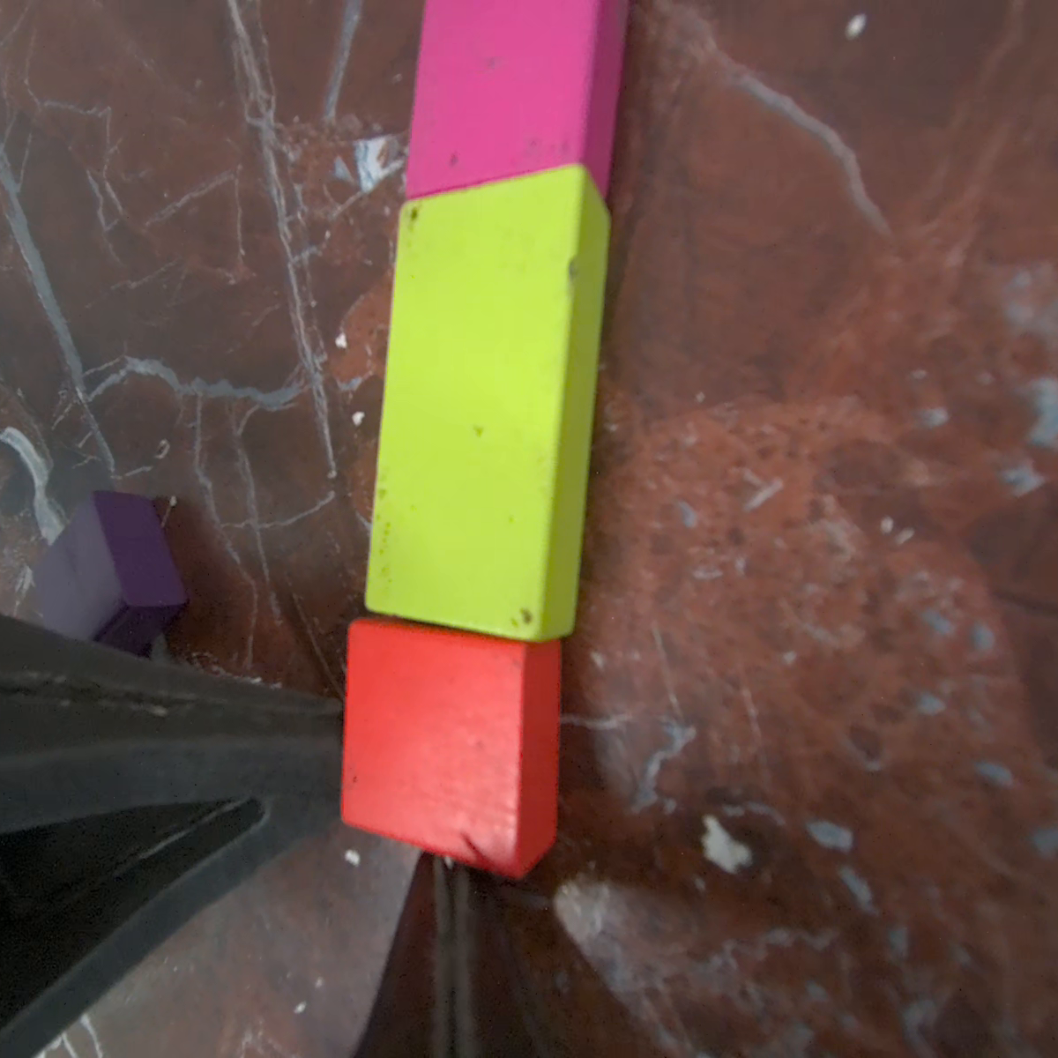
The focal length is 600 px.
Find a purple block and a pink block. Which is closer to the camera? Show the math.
Purple block: pixel (110, 589), depth ≈ 12.7 cm
Pink block: pixel (516, 85), depth ≈ 8.3 cm
Depths: 8.3 < 12.7
Closer to the camera: pink block
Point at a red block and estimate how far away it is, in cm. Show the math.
Position in the image: (451, 714)
Edge pixels: (345, 743), (557, 753)
Size in the image = √((557 - 345)² + (753 - 743)²) = 212 px
True size ≈ 3.2 cm
Depth = focal length · true size / size in the image = 600 · 3.2 / 212 = 9.1 cm
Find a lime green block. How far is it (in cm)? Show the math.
Position in the image: (498, 248)
Edge pixels: (385, 388), (592, 406)
Size in the image = √((592 - 385)² + (406 - 388)²) = 208 px
True size ≈ 3.1 cm
Depth = focal length · true size / size in the image = 600 · 3.1 / 208 = 8.9 cm
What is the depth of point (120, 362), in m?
0.156
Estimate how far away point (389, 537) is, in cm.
9.1
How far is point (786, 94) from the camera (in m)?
0.079
